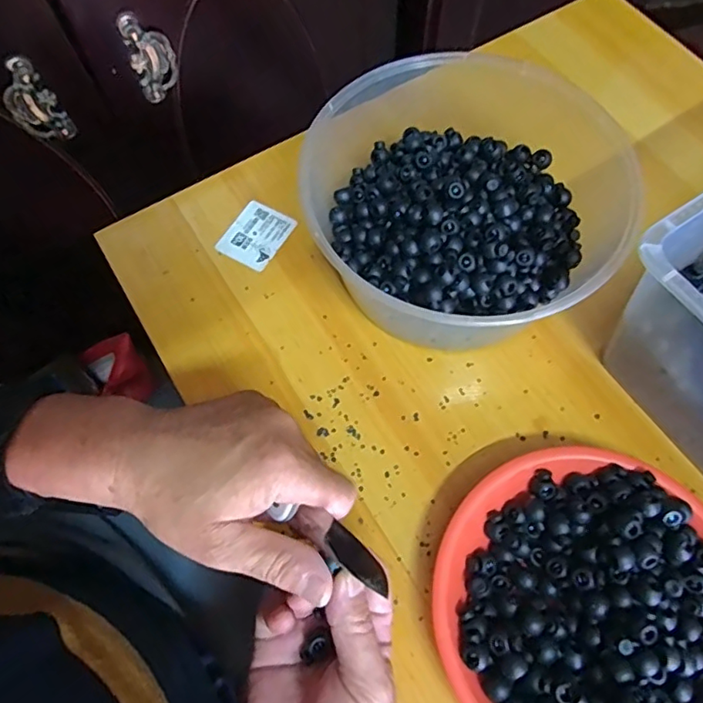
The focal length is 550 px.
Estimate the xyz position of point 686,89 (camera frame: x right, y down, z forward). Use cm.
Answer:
(31.9, -25.0, 52.8)

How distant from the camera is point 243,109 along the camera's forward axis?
0.65 meters

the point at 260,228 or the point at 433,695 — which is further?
the point at 260,228

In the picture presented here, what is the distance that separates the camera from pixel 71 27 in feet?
1.55

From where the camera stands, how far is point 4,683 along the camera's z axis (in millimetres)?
249

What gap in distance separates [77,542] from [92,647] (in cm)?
14.5

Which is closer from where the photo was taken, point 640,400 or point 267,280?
point 640,400

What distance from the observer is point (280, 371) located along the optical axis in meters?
0.43

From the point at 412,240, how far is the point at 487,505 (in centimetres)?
19.2

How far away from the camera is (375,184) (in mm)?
435

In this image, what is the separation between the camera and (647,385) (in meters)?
0.39

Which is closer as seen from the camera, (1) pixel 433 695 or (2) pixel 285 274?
(1) pixel 433 695

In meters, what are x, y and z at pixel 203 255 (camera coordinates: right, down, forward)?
(-0.127, -0.082, 0.474)

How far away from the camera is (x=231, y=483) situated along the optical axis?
27.6 cm

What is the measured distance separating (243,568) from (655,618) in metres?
0.24

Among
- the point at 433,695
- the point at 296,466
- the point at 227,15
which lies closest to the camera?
the point at 296,466

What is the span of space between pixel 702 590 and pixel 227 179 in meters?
0.47

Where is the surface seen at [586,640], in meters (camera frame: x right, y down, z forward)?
(0.143, 0.175, 0.336)

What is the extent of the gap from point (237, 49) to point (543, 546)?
548 mm

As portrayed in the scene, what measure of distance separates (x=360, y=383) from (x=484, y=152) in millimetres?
209

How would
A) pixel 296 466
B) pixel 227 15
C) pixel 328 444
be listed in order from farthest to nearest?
pixel 227 15 > pixel 328 444 > pixel 296 466

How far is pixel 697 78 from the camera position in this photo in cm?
53.1

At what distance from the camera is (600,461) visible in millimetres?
375
